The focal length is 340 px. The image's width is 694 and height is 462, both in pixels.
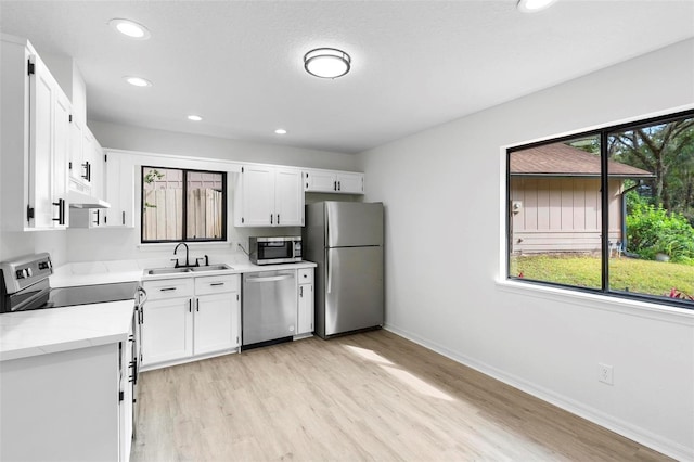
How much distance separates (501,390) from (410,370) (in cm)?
81

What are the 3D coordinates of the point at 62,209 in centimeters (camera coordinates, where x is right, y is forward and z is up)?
(-156, 184, 12)

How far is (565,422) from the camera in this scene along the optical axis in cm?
241

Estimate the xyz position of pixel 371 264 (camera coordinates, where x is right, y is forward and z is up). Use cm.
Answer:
(32, 444, -44)

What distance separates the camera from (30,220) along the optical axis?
1519mm

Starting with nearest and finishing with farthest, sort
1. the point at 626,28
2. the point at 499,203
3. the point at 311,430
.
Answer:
the point at 626,28
the point at 311,430
the point at 499,203

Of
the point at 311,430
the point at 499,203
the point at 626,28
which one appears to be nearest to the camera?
the point at 626,28

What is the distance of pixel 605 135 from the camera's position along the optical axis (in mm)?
2518

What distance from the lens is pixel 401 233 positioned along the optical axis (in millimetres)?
4336

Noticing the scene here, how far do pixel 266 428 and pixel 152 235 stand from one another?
263cm

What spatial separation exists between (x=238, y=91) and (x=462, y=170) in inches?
89.1

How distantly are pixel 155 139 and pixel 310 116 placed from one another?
1892 mm

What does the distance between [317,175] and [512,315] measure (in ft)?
9.49

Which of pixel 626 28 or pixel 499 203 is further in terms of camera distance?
pixel 499 203

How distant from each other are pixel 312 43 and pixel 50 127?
1.49m

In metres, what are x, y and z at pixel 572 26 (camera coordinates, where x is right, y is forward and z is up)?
(1.26, 1.88, 1.14)

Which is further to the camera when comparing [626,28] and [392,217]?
[392,217]

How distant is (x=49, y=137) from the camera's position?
1707 millimetres

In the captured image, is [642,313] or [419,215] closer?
[642,313]

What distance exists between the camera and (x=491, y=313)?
317 centimetres

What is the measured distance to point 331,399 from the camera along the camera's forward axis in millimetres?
2736

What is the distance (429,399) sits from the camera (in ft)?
8.95

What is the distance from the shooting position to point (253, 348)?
12.5 feet
